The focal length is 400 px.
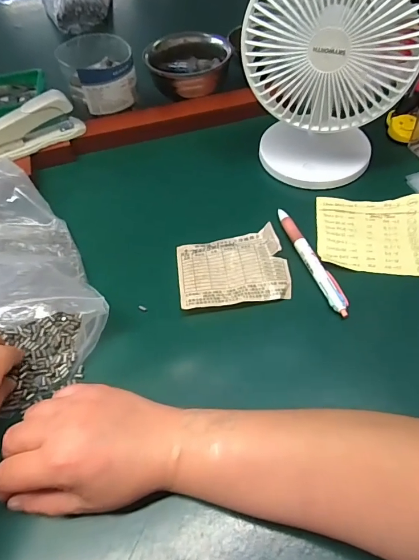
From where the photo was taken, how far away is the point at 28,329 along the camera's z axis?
37.6 centimetres

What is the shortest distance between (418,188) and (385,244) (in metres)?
0.090

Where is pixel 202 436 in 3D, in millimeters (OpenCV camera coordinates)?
(-5, 103, 267)

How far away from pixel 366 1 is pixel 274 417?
1.252 feet

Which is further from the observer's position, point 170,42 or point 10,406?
point 170,42

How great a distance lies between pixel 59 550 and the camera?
0.909ft

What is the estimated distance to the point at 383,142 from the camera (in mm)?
509

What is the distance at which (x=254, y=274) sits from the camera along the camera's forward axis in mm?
386

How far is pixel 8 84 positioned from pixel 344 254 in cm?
52.0

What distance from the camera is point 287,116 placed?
0.420 metres

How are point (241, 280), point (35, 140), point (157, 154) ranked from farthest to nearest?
point (157, 154) > point (35, 140) > point (241, 280)

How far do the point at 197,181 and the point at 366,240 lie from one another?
0.852ft

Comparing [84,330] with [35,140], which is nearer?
[84,330]

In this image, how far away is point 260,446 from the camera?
0.258 meters

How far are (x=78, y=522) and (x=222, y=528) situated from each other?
100mm

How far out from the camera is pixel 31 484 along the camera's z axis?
25.1 centimetres

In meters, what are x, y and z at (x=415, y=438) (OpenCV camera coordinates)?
(0.127, 0.097, 0.246)

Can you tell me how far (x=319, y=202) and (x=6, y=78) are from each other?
48.5 cm

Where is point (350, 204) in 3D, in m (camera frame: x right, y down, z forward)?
(0.160, -0.086, 0.445)

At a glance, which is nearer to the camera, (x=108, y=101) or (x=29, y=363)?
(x=29, y=363)

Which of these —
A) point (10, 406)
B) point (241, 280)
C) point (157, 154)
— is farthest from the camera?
point (157, 154)

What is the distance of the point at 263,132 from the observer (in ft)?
1.660

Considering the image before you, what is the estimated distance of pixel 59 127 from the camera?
0.513 m
